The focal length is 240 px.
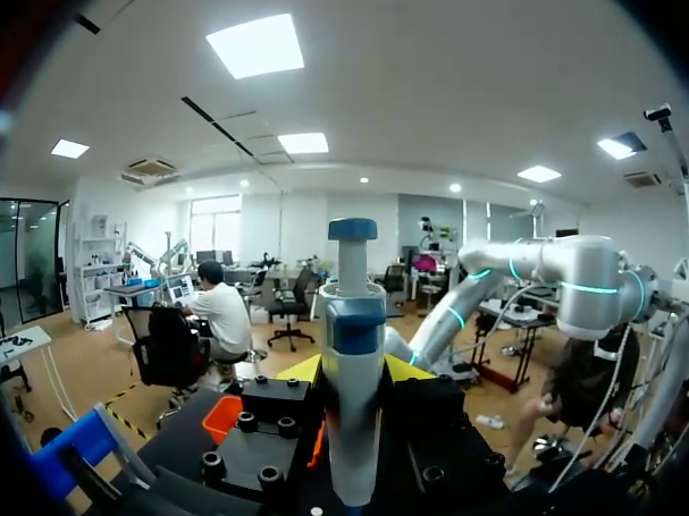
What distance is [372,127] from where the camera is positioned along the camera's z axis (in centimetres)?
247.1

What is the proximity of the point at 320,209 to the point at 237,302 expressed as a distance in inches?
147.74

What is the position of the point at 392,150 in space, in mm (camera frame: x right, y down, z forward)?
(662, -1527, 3119)

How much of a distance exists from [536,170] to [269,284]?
4.71 metres

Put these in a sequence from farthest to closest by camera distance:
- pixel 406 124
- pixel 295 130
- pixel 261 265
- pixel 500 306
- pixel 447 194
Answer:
pixel 447 194 → pixel 261 265 → pixel 295 130 → pixel 406 124 → pixel 500 306

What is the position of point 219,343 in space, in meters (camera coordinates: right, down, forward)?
(-0.982, 0.657, 1.623)

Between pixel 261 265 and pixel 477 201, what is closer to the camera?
pixel 261 265

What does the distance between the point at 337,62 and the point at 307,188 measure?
3805 mm

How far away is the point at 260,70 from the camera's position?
1.32 meters

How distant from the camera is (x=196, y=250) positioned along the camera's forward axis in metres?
5.39

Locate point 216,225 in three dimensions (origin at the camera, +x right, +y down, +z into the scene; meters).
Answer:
(-3.201, -0.842, 5.384)

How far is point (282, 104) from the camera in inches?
77.11

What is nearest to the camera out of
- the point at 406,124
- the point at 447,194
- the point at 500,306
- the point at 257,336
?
the point at 500,306

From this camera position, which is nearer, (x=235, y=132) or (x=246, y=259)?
(x=235, y=132)

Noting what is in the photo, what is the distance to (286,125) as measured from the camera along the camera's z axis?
7.898 feet

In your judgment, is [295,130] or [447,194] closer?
[295,130]

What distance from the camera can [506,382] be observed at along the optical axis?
1678 millimetres

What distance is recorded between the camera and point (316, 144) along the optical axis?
289.3 cm

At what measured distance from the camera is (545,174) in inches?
109.67

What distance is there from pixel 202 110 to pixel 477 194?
5.14m

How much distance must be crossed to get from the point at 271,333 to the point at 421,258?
11.579ft

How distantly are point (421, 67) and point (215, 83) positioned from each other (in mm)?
1663

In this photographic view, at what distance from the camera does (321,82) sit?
5.350 ft
